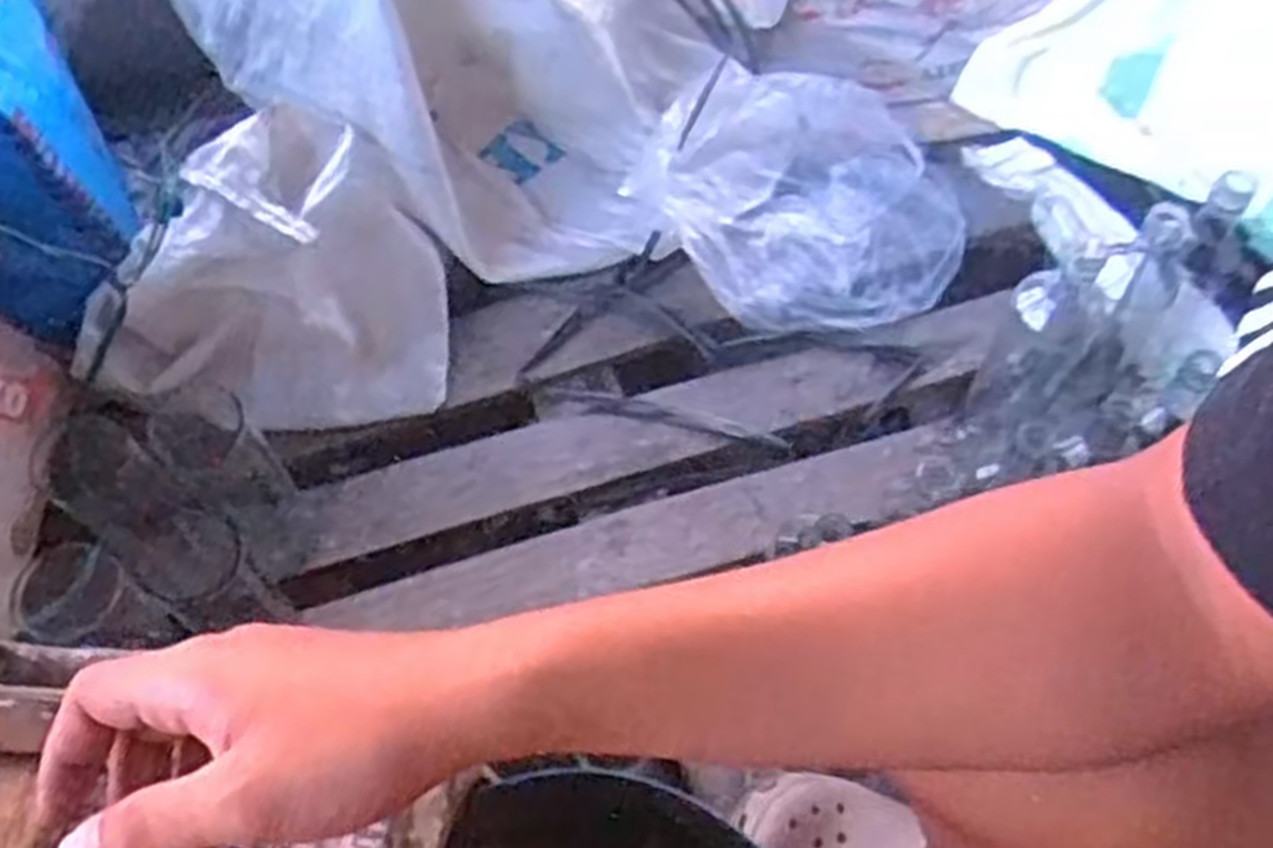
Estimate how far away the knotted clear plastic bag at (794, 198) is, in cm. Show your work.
Edges: (659, 206), (962, 206)
Real size ≈ 31.8 cm
Size in pixels = 962 - 659 = 303 px
Focal length ≈ 1120 px
Depth = focal length · real size / size in pixels = 1120 · 31.8 / 303 = 117.5 cm
